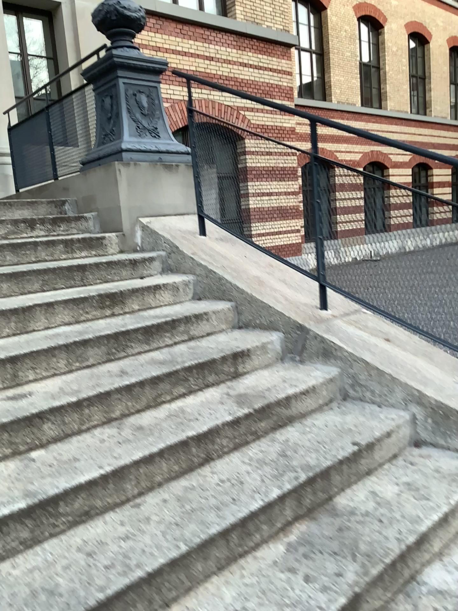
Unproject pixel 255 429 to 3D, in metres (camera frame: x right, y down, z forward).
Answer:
(0.11, 0.52, 2.01)

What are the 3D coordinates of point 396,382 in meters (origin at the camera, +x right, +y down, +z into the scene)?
(0.74, 0.36, 2.22)

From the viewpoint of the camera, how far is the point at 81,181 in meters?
3.69

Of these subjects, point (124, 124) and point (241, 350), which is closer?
point (241, 350)

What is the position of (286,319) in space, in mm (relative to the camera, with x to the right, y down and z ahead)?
(296, 107, 2570)

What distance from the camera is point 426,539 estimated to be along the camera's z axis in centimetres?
165

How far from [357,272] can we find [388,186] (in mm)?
443

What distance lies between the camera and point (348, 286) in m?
2.60

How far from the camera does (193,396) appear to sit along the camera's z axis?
2.12m

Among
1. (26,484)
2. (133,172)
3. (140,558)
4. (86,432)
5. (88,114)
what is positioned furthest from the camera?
(88,114)

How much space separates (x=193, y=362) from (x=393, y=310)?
1.03 m

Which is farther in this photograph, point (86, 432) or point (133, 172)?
point (133, 172)

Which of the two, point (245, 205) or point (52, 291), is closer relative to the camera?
point (52, 291)

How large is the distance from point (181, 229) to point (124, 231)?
0.39m

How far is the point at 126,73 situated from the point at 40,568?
3185mm

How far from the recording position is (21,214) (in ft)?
11.2

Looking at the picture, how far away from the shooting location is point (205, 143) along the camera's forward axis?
10.5 feet

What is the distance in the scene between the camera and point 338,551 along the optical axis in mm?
1525

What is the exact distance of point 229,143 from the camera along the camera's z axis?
10.1 feet

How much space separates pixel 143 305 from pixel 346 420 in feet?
4.01

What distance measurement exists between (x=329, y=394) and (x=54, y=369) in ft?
3.91

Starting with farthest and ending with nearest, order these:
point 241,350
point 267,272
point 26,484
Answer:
point 267,272, point 241,350, point 26,484

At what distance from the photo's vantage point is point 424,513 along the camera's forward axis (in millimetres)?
1685
